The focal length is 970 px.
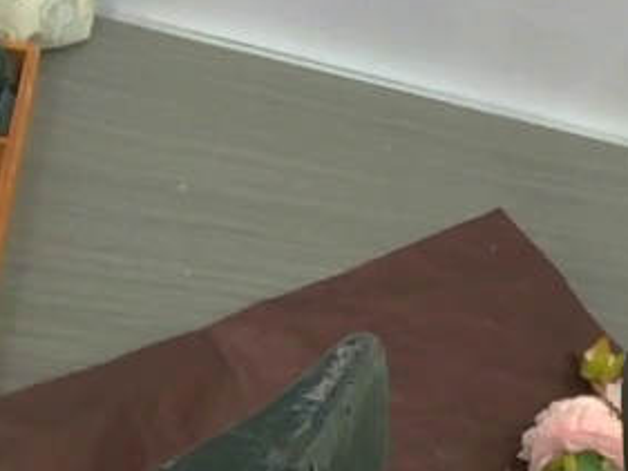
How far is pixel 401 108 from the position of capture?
2.656 ft

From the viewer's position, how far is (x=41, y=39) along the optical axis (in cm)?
70.9

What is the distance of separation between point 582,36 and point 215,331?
16.12 inches

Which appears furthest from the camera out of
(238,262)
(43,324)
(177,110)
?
(177,110)

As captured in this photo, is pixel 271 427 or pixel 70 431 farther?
pixel 70 431

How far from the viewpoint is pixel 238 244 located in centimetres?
67.7

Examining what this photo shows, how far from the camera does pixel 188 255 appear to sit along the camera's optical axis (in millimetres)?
661

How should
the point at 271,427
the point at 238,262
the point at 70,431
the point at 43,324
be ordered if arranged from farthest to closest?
the point at 238,262
the point at 43,324
the point at 70,431
the point at 271,427

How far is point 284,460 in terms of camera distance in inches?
3.82

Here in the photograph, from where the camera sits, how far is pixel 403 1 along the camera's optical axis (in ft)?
2.564

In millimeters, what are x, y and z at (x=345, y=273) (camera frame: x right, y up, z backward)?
(25, -26, -683)

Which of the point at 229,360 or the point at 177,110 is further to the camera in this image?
the point at 177,110

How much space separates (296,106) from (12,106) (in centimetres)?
22.1

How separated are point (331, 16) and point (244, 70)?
0.274ft

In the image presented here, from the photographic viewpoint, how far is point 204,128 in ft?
2.413

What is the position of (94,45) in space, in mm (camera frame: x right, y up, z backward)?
(-155, 140, -758)

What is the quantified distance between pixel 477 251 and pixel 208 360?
231mm

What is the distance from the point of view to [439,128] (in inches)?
31.75

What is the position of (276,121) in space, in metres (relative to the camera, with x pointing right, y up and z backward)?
(-0.025, 0.087, -0.760)

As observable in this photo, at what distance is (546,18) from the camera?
791 millimetres

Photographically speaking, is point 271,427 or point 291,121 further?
point 291,121

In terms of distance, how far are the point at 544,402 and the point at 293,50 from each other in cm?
35.7

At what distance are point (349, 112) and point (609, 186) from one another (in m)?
0.237
